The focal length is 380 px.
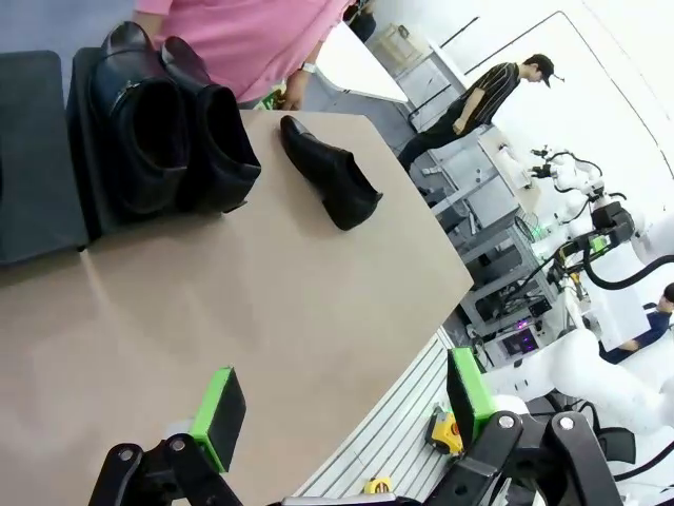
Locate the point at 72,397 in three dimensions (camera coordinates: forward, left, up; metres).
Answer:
(0.305, 0.272, -0.141)

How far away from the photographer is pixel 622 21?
8.434ft

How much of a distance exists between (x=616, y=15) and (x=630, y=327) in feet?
10.257

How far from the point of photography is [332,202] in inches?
28.65

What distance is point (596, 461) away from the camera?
0.068m

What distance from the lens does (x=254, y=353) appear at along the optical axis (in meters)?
0.490

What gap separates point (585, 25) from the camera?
2.875 m

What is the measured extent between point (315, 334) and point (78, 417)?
362 millimetres

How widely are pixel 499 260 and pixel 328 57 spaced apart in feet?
6.883

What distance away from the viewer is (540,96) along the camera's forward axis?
133.90 inches

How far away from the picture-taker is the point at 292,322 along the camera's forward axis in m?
0.559

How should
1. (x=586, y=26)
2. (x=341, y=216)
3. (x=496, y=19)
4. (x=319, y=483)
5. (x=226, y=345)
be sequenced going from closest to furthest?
1. (x=226, y=345)
2. (x=319, y=483)
3. (x=341, y=216)
4. (x=586, y=26)
5. (x=496, y=19)

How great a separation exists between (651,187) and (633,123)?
664 millimetres

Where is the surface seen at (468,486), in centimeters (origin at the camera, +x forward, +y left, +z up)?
(7.1, -2.8, -5.0)

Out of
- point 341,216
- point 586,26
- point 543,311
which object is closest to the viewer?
point 341,216

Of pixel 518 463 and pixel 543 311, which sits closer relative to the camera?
pixel 518 463

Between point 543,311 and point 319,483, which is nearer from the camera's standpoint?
point 319,483

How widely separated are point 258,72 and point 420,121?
163.11 inches

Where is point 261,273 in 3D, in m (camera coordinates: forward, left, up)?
(0.562, 0.115, -0.021)

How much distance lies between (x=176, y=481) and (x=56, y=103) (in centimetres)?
42.5

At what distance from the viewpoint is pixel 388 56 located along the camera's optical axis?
14.165 feet

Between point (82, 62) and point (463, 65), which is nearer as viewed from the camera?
point (82, 62)

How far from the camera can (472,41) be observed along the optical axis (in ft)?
12.092
